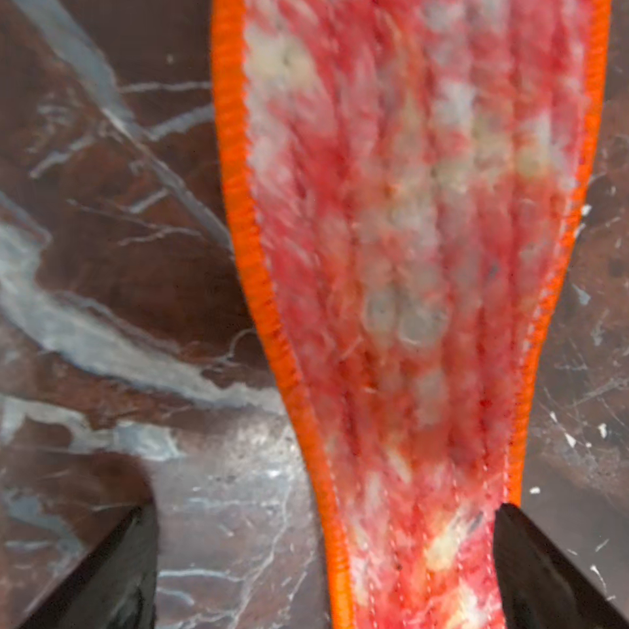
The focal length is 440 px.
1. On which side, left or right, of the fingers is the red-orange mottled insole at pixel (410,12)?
right
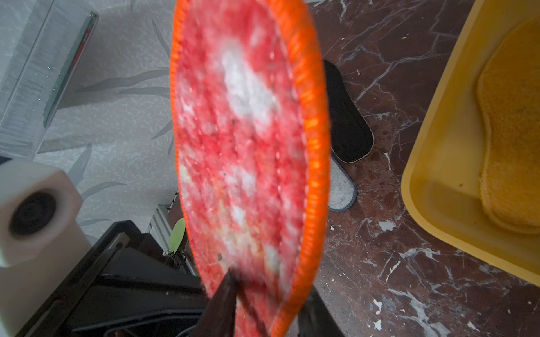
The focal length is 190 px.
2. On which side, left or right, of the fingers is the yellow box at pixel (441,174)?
right
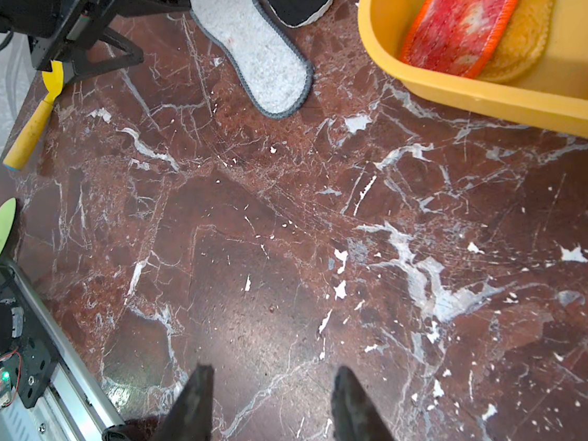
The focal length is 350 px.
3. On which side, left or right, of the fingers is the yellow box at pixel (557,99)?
right
